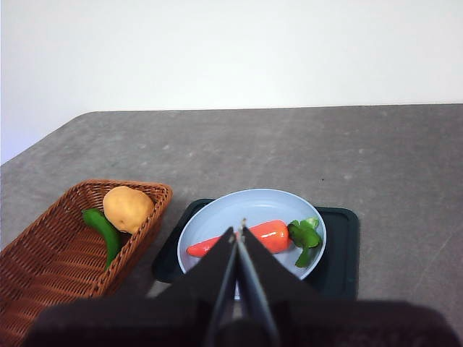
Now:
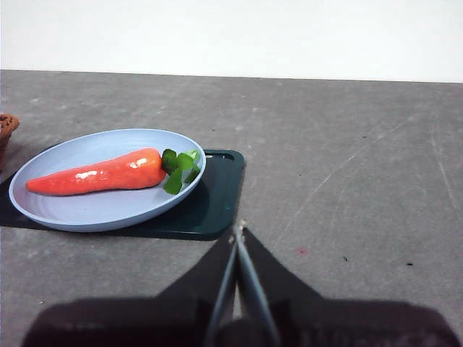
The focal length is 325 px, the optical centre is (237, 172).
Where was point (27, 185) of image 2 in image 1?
[188, 250]
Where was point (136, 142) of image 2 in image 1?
[260, 202]
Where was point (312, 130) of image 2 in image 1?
[424, 179]
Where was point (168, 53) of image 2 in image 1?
[271, 89]
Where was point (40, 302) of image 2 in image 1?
out of view
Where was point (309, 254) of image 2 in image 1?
hidden
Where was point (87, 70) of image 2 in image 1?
[200, 108]
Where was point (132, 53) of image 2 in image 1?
[239, 91]
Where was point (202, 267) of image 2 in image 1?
on the gripper
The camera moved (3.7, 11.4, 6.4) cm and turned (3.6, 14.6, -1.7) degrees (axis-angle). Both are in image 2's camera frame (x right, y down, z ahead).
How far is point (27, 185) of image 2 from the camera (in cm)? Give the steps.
In image 1: (188, 250)
Lens distortion: small
With the camera's turn undone = (188, 250) rotated by (-3.6, -14.6, 1.7) degrees = (93, 276)
Disparity in y = 276 - 185 = 91 px
Pixels from centre = 276 - 172 = 104 px
Depth = (focal length × move down - pixels from centre × move ahead) / disparity = (325 × 11.4 - 104 × 6.4) / 91 = (3705 - 665.6) / 91 = 3039.4 / 91 = 33.4 cm
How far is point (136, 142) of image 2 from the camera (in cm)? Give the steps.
In image 1: (260, 202)
Lens distortion: small
With the camera's turn undone = (260, 202) rotated by (-3.6, -14.6, 1.7) degrees = (175, 223)
Disparity in y = 223 - 142 = 81 px
Pixels from centre = 223 - 172 = 51 px
Depth = (focal length × move down - pixels from centre × move ahead) / disparity = (325 × 11.4 - 51 × 6.4) / 81 = (3705 - 326.4) / 81 = 3378.6 / 81 = 41.7 cm
